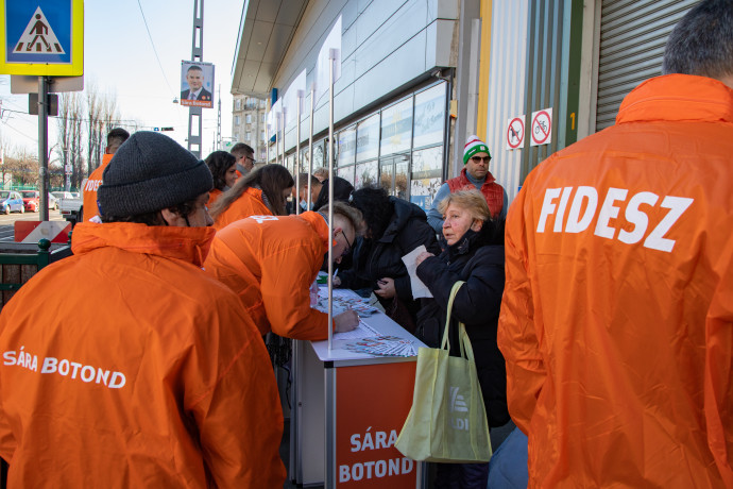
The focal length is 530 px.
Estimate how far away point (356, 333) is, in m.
2.787
